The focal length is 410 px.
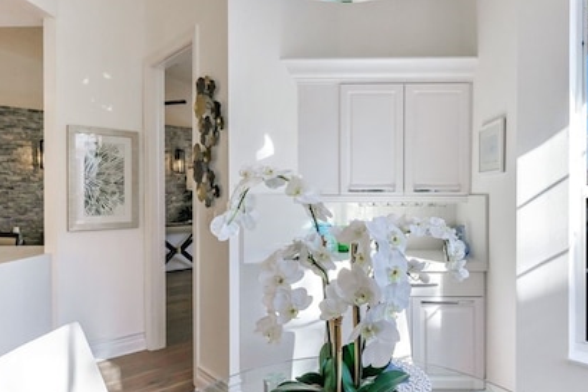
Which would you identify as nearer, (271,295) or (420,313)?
(271,295)

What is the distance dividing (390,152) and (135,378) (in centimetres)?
252

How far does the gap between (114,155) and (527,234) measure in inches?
126

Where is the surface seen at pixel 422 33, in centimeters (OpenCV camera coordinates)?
(98, -123, 304)

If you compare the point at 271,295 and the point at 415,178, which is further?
the point at 415,178

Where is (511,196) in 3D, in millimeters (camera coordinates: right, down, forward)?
(1226, 0, 2194)

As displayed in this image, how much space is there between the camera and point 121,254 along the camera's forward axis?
12.0 feet

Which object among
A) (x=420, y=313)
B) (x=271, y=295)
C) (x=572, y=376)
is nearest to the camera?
(x=271, y=295)

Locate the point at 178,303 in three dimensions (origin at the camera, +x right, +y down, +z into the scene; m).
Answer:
(-1.44, 1.37, 5.34)

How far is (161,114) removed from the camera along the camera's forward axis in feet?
12.5

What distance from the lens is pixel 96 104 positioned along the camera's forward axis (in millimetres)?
3539

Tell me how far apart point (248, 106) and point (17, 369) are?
2011 millimetres

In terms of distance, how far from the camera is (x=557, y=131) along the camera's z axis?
80.5 inches

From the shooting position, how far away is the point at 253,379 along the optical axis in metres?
1.61

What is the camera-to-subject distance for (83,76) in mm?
3477

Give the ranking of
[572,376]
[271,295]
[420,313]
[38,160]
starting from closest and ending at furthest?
[271,295], [572,376], [420,313], [38,160]

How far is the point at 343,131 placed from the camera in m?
2.88

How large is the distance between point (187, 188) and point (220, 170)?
5.52 meters

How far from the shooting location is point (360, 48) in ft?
10.3

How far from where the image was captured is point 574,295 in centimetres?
201

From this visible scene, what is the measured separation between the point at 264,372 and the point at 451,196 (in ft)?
5.88

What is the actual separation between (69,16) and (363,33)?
7.63 feet
